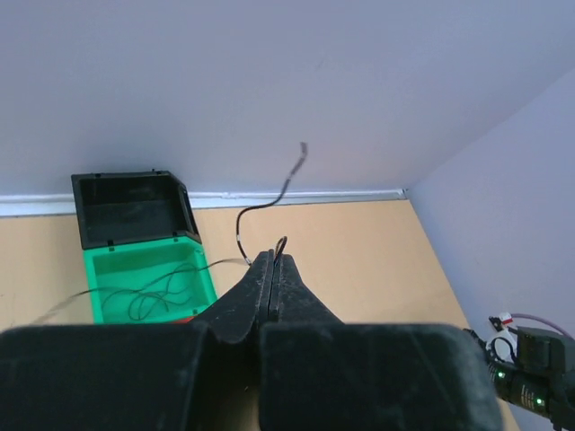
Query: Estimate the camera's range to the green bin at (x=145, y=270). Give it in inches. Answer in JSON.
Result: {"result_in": 22.1}
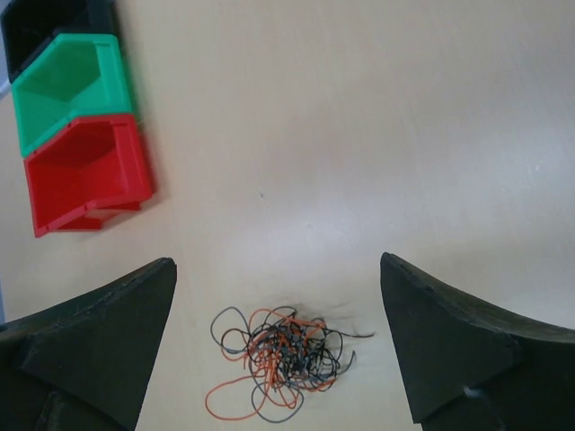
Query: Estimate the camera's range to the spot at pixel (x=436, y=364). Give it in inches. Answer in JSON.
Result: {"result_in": 3.7}
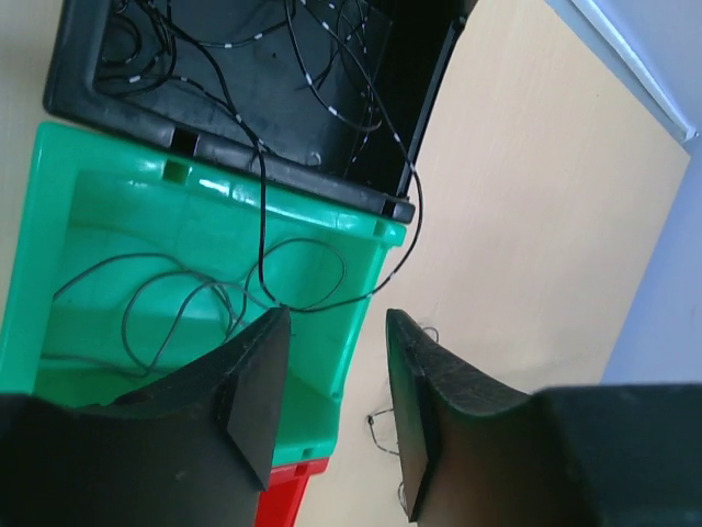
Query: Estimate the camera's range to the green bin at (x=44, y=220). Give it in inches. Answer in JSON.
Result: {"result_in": 4.5}
